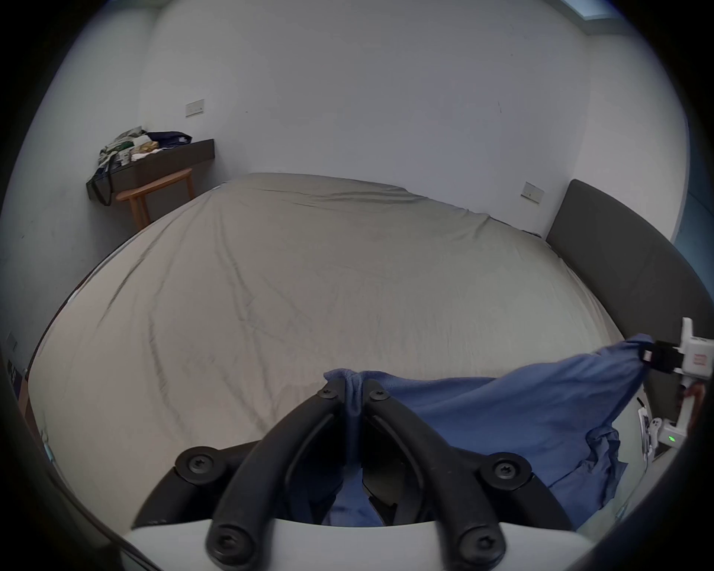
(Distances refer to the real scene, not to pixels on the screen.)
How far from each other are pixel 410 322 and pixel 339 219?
0.420 m

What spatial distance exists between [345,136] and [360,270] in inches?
34.47

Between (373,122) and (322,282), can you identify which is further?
(373,122)

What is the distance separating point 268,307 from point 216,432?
8.41 inches

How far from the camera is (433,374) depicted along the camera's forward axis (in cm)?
28.7

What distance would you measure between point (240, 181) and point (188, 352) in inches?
38.95

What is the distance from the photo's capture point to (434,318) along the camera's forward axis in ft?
1.239

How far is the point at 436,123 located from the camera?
81.0 cm

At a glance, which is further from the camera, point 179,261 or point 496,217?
point 496,217

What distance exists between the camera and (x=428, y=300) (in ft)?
1.350

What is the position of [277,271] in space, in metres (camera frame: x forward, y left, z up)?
(0.410, 0.162, 0.031)

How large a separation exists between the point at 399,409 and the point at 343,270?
384 millimetres

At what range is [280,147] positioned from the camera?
96.7 cm

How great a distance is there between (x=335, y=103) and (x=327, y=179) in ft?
1.372

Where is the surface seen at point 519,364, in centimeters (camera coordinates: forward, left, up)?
(31.1, -31.2, -14.9)

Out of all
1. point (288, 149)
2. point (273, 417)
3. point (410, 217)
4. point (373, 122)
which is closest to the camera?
point (273, 417)

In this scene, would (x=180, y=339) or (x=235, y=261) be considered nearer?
(x=180, y=339)

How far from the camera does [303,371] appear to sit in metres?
0.265

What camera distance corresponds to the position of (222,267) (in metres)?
0.393

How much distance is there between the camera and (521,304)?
0.454 metres

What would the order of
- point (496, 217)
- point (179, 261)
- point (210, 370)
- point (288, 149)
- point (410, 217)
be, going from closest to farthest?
point (210, 370), point (179, 261), point (410, 217), point (288, 149), point (496, 217)

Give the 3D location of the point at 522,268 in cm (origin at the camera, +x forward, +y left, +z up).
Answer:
(62.3, -60.6, 6.7)

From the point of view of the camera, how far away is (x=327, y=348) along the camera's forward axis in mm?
300
